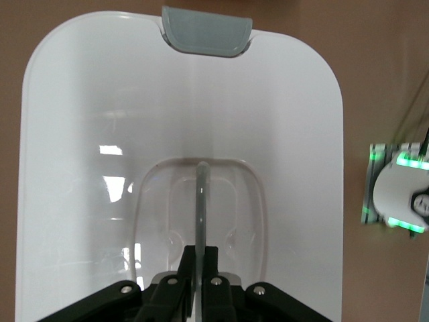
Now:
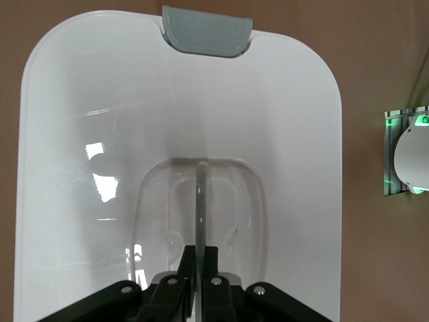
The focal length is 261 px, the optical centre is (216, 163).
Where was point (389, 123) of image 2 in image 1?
[373, 157]
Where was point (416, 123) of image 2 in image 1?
[398, 160]
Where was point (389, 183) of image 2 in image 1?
[367, 213]
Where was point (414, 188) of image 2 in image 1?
[389, 220]
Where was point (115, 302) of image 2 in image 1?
on the gripper
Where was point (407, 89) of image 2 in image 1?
[394, 126]
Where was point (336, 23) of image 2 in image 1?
[334, 57]
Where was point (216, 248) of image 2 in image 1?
on the gripper
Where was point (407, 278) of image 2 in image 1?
[373, 304]
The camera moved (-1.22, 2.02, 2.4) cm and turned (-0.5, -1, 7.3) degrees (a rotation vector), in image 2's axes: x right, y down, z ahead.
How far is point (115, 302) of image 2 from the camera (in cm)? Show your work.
Match in image 1: it moves with the camera, so can't triangulate
Estimated depth ≈ 10.1 cm
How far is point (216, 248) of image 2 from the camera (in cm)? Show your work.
Match in image 1: it moves with the camera, so can't triangulate
Estimated depth ≈ 15.8 cm
